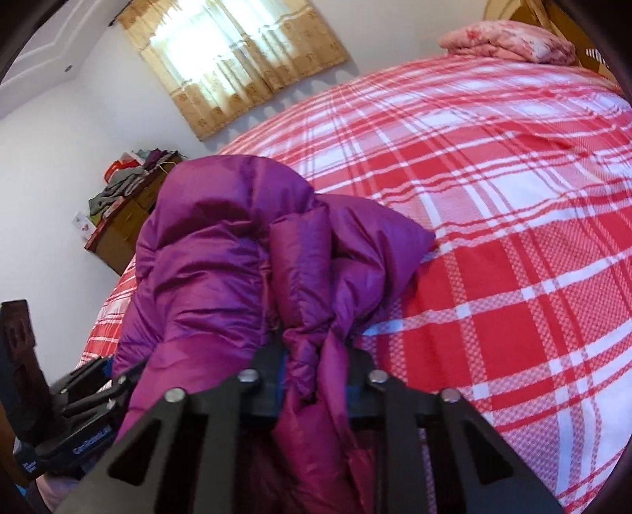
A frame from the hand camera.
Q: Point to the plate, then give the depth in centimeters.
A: not in view
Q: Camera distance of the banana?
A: no banana in this image
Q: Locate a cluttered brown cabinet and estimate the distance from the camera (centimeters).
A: <123, 221>, 134.7 centimeters
